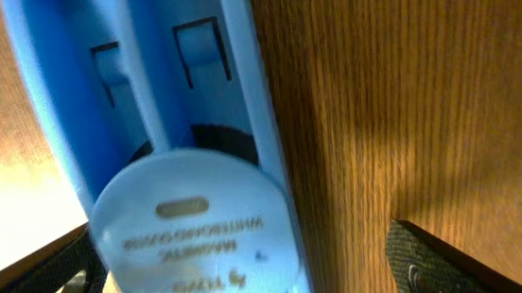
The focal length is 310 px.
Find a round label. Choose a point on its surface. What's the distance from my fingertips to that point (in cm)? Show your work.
Where the fingertips would meet: pixel (251, 234), depth ≈ 9.5 cm
Round label: pixel (190, 222), depth ≈ 7.3 cm
Forward = object depth - fingertip depth = 7.3 - 9.5 = -2.2 cm
Right of the fingertips ≈ -1.4 cm
Down from the fingertips ≈ -1.1 cm
Total distance = √(forward² + right² + down²) = √((-2.2)² + (-1.4)² + (-1.1)²) = 2.8 cm
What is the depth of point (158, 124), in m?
0.07
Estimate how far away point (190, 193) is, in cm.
7.1
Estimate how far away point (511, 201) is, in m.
0.10
